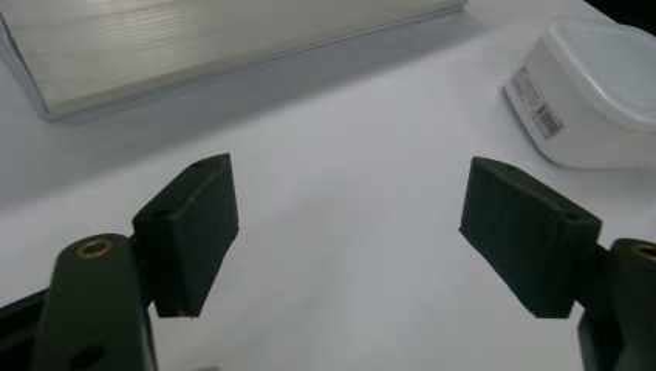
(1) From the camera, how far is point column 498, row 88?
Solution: 30.9 centimetres.
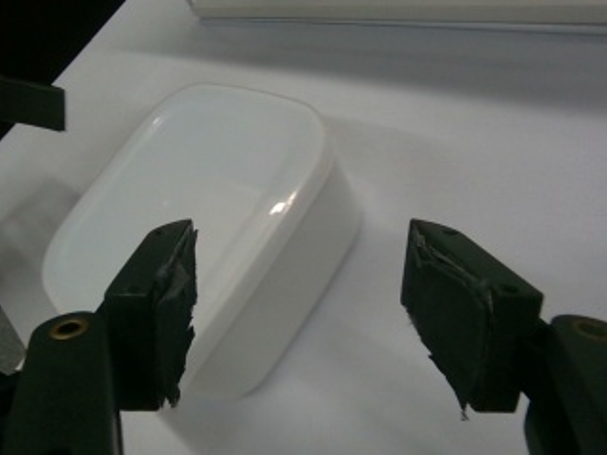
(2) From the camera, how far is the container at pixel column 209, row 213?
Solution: 15.4 centimetres.
